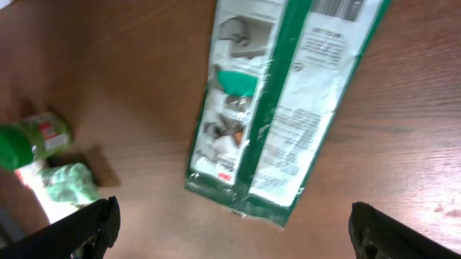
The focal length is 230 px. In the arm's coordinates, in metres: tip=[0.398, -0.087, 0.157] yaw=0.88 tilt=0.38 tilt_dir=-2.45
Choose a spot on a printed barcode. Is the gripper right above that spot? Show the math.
Printed barcode: at (335, 11)
Spot straight below the gripper: (287, 111)
Offset right in the image ~ 0.031 m
Offset up in the image ~ 0.091 m
Image right, in the arm's axes = (cos(yaw), sin(yaw)) = (cos(0.88), sin(0.88)) = (0.637, 0.771)
Image up, in the arm's axes = (-sin(yaw), cos(yaw)) = (-0.771, 0.637)
Move = offset right * image right + offset up * image up = 0.031 * (0.637, 0.771) + 0.091 * (-0.771, 0.637) = (-0.050, 0.082) m
Goal = tip + move = (0.398, -0.087) + (-0.050, 0.082) = (0.348, -0.005) m
Distance to move = sqrt((-0.050)**2 + 0.082**2) = 0.096 m
Lined up (within 0.02 m)? 0.096 >= 0.02, so no
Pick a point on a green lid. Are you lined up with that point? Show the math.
Green lid: at (16, 155)
Spot straight below the gripper: (287, 111)
Offset right in the image ~ -0.344 m
Offset up in the image ~ -0.080 m
Image right, in the arm's axes = (cos(yaw), sin(yaw)) = (cos(0.88), sin(0.88)) = (0.637, 0.771)
Image up, in the arm's axes = (-sin(yaw), cos(yaw)) = (-0.771, 0.637)
Move = offset right * image right + offset up * image up = -0.344 * (0.637, 0.771) + (-0.080) * (-0.771, 0.637) = (-0.157, -0.316) m
Goal = tip + move = (0.398, -0.087) + (-0.157, -0.316) = (0.241, -0.403) m
Distance to move = sqrt((-0.157)**2 + (-0.316)**2) = 0.353 m
Lined up (within 0.02 m)? 0.353 >= 0.02, so no
